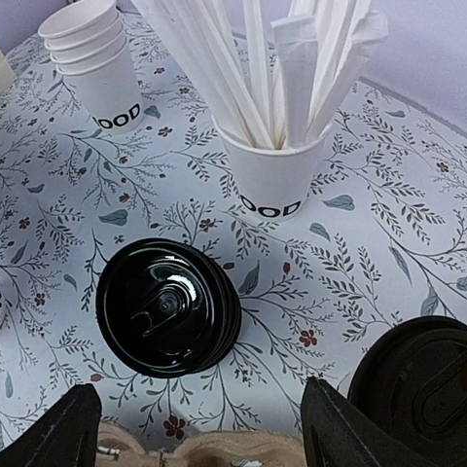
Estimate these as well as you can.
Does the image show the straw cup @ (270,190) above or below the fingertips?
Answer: In the image, the straw cup @ (270,190) is above the fingertips.
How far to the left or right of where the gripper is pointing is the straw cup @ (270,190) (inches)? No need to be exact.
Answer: 2 in to the right, roughly.
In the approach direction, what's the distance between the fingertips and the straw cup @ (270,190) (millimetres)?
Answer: Around 173 mm to go.
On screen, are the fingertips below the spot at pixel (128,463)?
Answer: No.
